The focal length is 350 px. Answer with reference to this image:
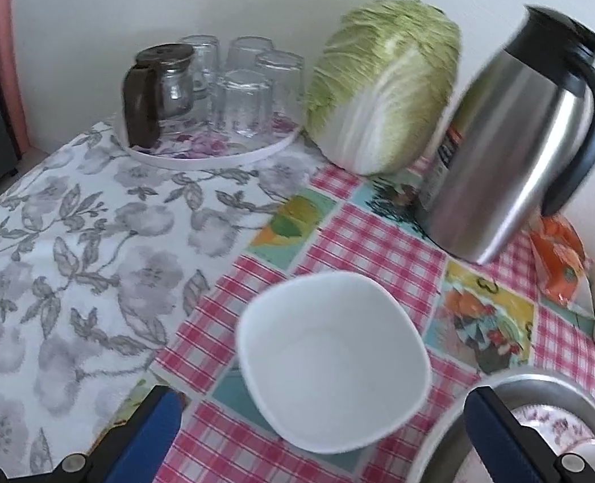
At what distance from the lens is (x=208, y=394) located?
221 mm

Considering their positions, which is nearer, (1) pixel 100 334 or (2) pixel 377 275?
(1) pixel 100 334

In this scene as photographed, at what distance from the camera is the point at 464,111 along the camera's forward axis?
28.4cm

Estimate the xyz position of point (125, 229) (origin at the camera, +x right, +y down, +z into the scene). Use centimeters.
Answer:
(-16.8, -1.6, 31.2)

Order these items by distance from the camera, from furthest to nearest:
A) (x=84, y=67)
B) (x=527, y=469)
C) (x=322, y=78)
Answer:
1. (x=84, y=67)
2. (x=322, y=78)
3. (x=527, y=469)

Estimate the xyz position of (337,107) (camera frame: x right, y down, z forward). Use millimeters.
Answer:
(39, -137, 337)

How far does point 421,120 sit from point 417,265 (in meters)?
0.147

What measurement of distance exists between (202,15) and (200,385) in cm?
58.7

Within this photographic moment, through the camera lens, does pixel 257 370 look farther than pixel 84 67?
No

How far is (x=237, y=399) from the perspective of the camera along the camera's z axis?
22.1 centimetres

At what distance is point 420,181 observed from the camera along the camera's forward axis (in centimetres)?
43.0

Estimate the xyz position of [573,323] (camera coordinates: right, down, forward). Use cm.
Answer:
(32.0, 8.3, 30.5)

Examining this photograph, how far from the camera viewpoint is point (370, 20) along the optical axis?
27.7cm

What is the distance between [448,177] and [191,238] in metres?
0.252

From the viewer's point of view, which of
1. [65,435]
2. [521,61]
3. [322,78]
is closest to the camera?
[65,435]

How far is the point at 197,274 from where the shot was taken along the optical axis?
0.288m

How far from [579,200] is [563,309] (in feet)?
0.664

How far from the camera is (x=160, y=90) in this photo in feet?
1.239

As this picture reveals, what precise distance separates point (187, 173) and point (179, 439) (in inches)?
11.02

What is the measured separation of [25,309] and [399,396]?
314 mm

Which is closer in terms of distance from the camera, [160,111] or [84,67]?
[160,111]

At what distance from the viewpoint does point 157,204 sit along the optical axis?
13.36 inches

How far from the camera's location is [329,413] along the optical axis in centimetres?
21.9
